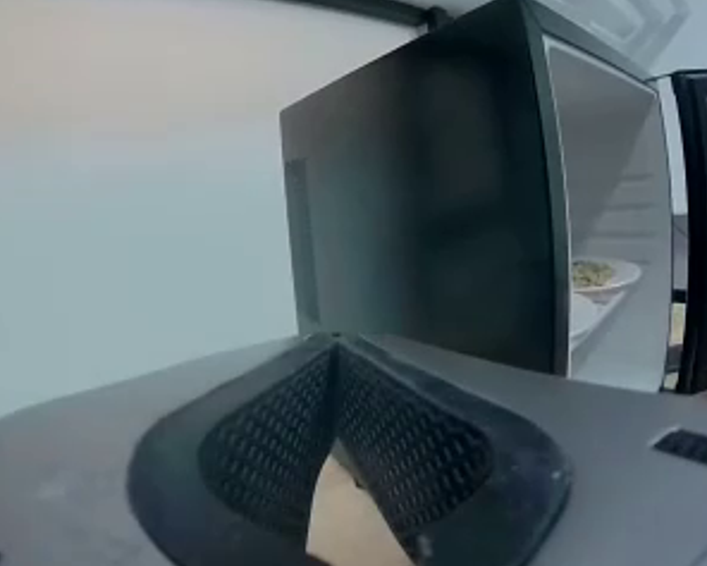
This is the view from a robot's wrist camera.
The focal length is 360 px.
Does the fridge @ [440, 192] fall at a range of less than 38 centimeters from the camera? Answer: Yes.
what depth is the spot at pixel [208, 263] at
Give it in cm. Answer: 87.8 centimeters.
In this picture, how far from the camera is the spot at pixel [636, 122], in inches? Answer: 15.7 inches.
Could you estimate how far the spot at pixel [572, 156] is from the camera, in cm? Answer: 48.9 centimeters.
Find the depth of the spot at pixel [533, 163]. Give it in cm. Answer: 18.2 centimeters.
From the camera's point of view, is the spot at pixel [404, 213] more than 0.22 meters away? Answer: Yes.
